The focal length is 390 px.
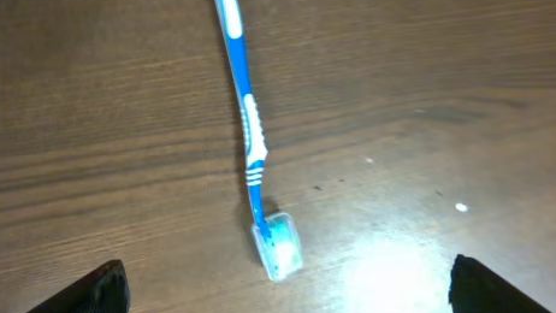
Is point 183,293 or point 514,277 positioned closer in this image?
point 183,293

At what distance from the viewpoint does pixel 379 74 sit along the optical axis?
243 millimetres

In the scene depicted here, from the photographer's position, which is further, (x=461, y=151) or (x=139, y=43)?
(x=461, y=151)

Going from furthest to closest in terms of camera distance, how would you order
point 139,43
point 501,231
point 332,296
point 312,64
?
point 501,231
point 332,296
point 312,64
point 139,43

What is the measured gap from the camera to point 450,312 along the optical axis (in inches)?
11.11

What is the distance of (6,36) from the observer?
0.194 meters

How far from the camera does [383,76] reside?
0.802 ft

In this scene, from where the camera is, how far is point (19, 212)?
20.8 centimetres

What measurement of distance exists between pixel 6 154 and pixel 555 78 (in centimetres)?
35.3

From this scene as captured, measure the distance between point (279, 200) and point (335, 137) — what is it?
2.03 inches

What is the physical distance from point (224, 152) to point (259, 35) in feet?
0.232

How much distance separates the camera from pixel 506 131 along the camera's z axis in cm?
27.2

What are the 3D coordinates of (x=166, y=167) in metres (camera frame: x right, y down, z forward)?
(-0.063, 0.006, 0.222)

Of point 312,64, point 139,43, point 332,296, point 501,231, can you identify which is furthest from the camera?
point 501,231

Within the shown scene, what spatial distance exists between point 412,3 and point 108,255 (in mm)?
238

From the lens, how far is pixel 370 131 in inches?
9.73

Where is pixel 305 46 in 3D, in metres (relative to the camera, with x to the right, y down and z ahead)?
(0.016, -0.066, 0.230)

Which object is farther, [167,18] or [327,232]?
[327,232]

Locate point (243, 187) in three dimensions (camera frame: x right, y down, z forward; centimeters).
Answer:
(-2.0, 1.8, 23.4)

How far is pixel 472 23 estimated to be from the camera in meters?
0.254

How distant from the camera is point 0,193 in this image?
20.4 centimetres

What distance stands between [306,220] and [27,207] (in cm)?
15.7
